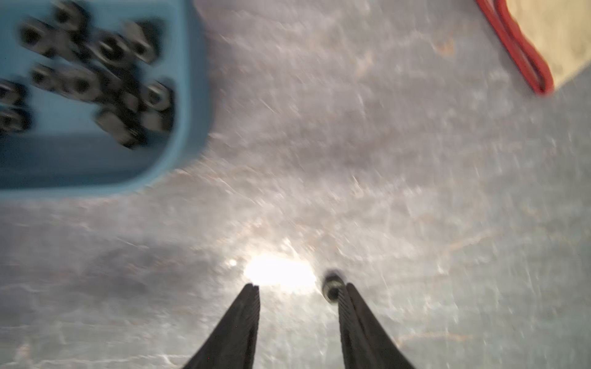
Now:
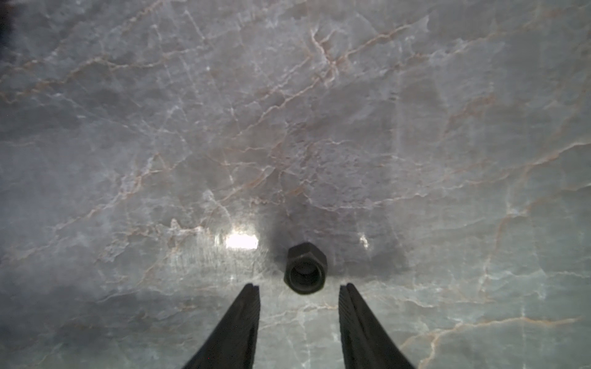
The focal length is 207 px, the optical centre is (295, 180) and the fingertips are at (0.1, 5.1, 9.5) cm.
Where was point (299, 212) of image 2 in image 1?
[333, 257]
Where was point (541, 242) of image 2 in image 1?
[455, 289]
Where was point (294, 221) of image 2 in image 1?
[330, 262]
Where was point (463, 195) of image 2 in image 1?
[417, 259]
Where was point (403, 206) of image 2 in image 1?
[387, 261]
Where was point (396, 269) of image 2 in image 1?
[380, 295]
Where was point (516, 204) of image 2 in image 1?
[442, 267]
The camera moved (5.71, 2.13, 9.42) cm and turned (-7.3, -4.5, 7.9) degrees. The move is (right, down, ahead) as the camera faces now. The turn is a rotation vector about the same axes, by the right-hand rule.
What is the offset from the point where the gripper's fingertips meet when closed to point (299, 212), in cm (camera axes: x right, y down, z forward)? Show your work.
Match in image 1: (333, 257)
Lens distortion: small
With the camera's turn undone = (333, 257) rotated by (7.3, 4.5, -7.9) degrees = (357, 223)
Shift in x = 357 − 299 = 58 px
Pixels from centre = 357 − 295 = 62 px
Depth = (focal length × move right − pixels from centre × move ahead) ÷ shift = (207 × 5.71 − 62 × 9.42) ÷ 58 = (1181.97 − 584.04) ÷ 58 = 597.93 ÷ 58 = 10.3 cm
Right of the camera = (x − centre x) × depth ÷ focal length = (299 − 295) × 10.3 ÷ 207 = 0.2 cm
Down from the camera = (y − centre y) × depth ÷ focal length = (212 − 180) × 10.3 ÷ 207 = 1.6 cm
From the fingertips = (right, down, depth) − fingertips = (0.2, 1.6, 10.3) − (0.1, 5.1, 9.5) = (0.1, -3.5, 0.8) cm
Between the fingers? no
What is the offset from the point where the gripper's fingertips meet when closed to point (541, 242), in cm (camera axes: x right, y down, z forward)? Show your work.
Match in image 1: (455, 289)
Lens distortion: small
With the camera's turn undone = (455, 289) rotated by (7.3, 4.5, -7.9) degrees = (486, 240)
Shift in x = 486 − 541 = -55 px
Pixels from centre = 486 − 295 = 191 px
Depth = (focal length × move right − pixels from centre × move ahead) ÷ shift = (207 × 5.71 − 191 × 9.42) ÷ (-55) = (1181.97 − 1799.22) ÷ (-55) = -617.25 ÷ (-55) = 11.2 cm
Right of the camera ≈ 13.4 cm
Down from the camera ≈ 3.2 cm
From the fingertips = (right, down, depth) − fingertips = (13.4, 3.2, 11.2) − (0.1, 5.1, 9.5) = (13.3, -1.9, 1.7) cm
Between the fingers? no
